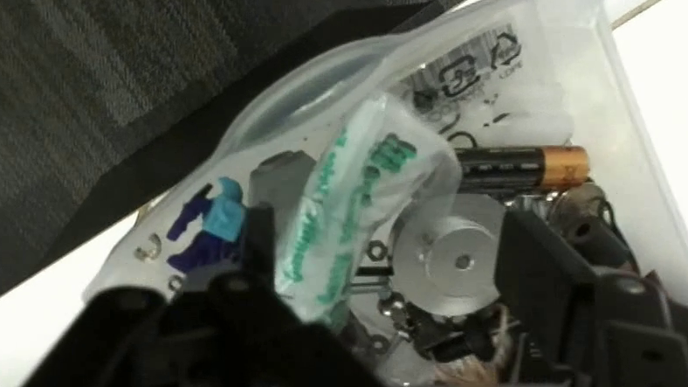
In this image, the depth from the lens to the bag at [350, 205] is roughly 177 millimetres.
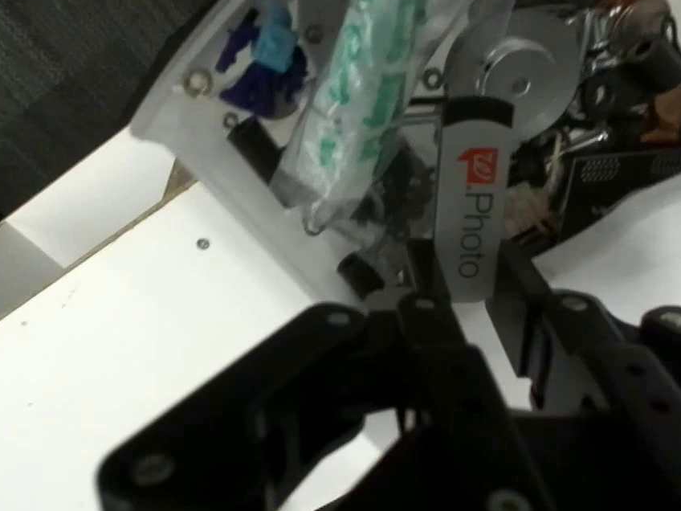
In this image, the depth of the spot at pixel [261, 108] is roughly 194 millimetres.
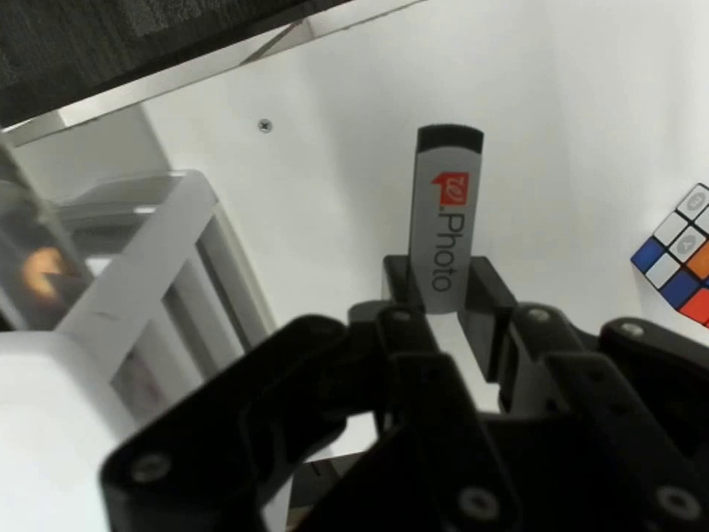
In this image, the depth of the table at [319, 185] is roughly 325 millimetres.
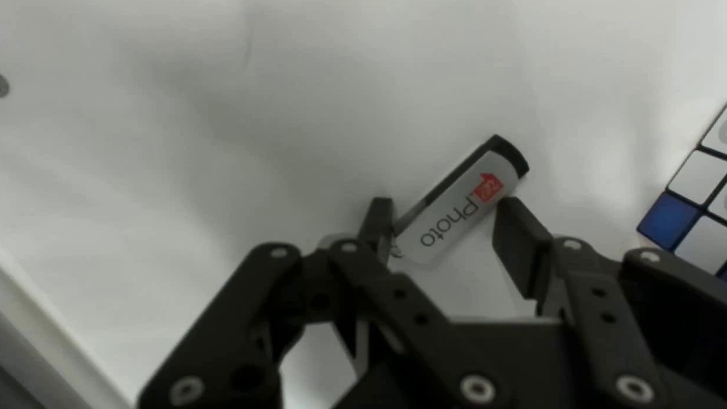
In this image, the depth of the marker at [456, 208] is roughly 165 millimetres.
